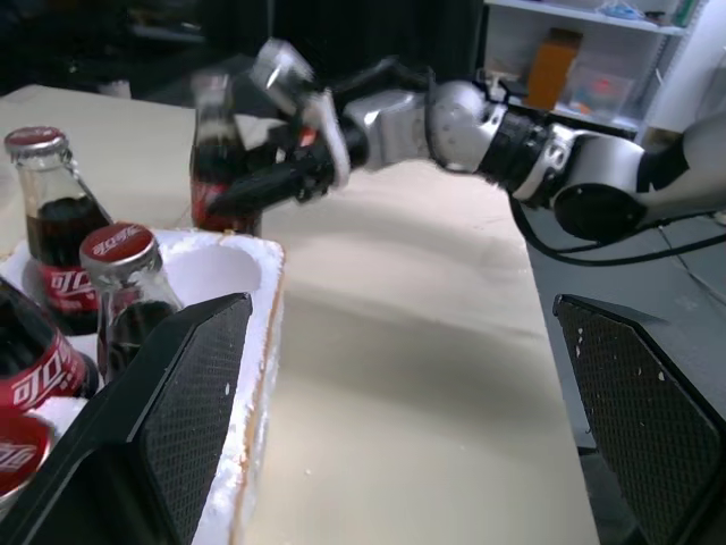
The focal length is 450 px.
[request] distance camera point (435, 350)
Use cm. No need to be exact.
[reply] Its depth is about 38 cm.
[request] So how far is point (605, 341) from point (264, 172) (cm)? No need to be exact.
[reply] 29 cm
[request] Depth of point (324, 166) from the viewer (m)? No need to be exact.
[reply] Roughly 0.34 m from the viewpoint.
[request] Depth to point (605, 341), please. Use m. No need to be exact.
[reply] 0.08 m.
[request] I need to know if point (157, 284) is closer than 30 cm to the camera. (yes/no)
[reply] Yes.
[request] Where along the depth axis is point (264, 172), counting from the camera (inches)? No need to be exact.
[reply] Depth: 13 in.
